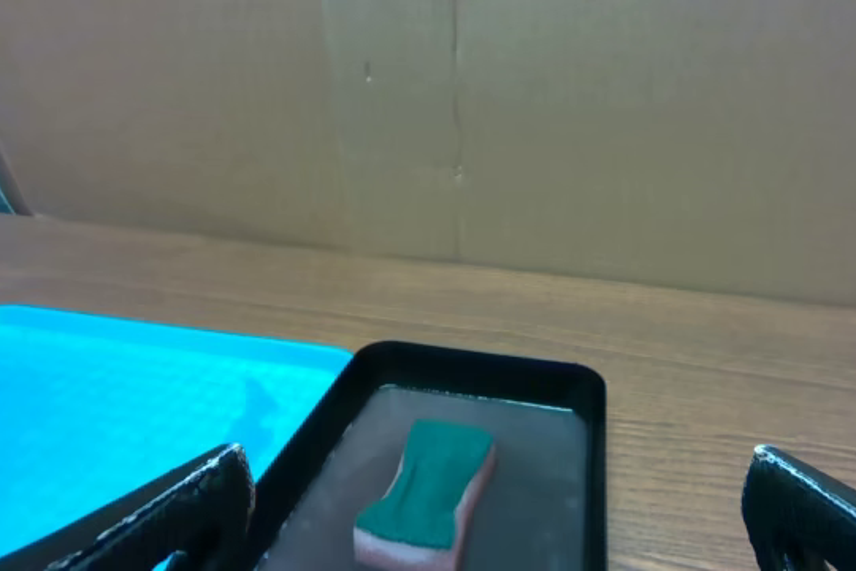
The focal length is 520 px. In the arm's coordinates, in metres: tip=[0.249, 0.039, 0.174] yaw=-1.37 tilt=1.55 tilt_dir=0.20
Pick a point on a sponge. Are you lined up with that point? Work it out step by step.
Sponge: at (412, 525)
Going straight down, the gripper lands: below the picture
Offset right in the picture ≈ -0.036 m
Offset up in the picture ≈ 0.112 m
Picture right, in the arm's axes = (cos(yaw), sin(yaw)) = (cos(-1.37), sin(-1.37)) = (0.199, -0.980)
Picture up, in the arm's axes = (-sin(yaw), cos(yaw)) = (0.980, 0.199)
Move = offset right × picture right + offset up × picture up = -0.036 × (0.199, -0.980) + 0.112 × (0.980, 0.199) = (0.103, 0.058) m
Target = tip + move = (0.249, 0.039) + (0.103, 0.058) = (0.352, 0.097) m
Length of the move = √(0.103² + 0.058²) = 0.118 m
Lined up (within 0.02 m)? 0.118 ≥ 0.02, so no
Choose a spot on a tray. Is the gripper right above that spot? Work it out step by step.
Tray: at (533, 398)
Going straight down, the gripper lands: below the picture
Offset right in the picture ≈ 0.035 m
Offset up in the picture ≈ 0.248 m
Picture right, in the arm's axes = (cos(yaw), sin(yaw)) = (cos(-1.37), sin(-1.37)) = (0.199, -0.980)
Picture up, in the arm's axes = (-sin(yaw), cos(yaw)) = (0.980, 0.199)
Move = offset right × picture right + offset up × picture up = 0.035 × (0.199, -0.980) + 0.248 × (0.980, 0.199) = (0.250, 0.015) m
Target = tip + move = (0.249, 0.039) + (0.250, 0.015) = (0.499, 0.054) m
Length of the move = √(0.250² + 0.015²) = 0.250 m
Lined up (within 0.02 m)? 0.250 ≥ 0.02, so no
